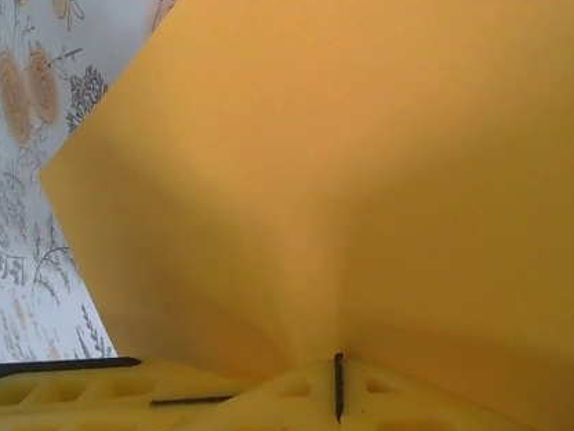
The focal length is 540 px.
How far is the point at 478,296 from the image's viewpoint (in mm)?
72

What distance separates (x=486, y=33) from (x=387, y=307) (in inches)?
1.73

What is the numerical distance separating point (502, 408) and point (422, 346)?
0.014m

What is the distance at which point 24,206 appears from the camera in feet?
0.860

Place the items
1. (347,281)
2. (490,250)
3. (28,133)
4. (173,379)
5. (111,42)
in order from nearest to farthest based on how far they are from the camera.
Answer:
1. (490,250)
2. (347,281)
3. (173,379)
4. (111,42)
5. (28,133)

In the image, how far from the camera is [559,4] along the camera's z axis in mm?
54

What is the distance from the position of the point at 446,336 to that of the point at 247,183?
0.152ft

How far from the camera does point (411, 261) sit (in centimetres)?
7.9

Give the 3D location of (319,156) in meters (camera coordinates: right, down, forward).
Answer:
(0.005, -0.010, 0.088)

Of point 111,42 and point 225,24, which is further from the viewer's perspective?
point 111,42

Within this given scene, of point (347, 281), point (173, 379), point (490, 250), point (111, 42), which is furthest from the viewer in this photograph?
point (111, 42)

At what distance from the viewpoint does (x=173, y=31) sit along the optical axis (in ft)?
0.352

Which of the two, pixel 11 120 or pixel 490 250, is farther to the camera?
pixel 11 120

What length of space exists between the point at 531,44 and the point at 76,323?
22.8cm

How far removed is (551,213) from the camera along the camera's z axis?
2.42 inches

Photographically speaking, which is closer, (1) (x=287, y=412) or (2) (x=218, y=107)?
(1) (x=287, y=412)

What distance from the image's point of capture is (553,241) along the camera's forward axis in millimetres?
62

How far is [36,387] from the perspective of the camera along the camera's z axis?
11.4 centimetres

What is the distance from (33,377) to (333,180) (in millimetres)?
78

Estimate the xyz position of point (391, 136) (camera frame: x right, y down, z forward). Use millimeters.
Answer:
(15, -11, 75)

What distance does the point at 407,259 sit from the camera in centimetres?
7.9

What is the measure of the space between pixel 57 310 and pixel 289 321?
190 millimetres

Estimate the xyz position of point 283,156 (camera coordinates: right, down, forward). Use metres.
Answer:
(0.000, -0.010, 0.094)
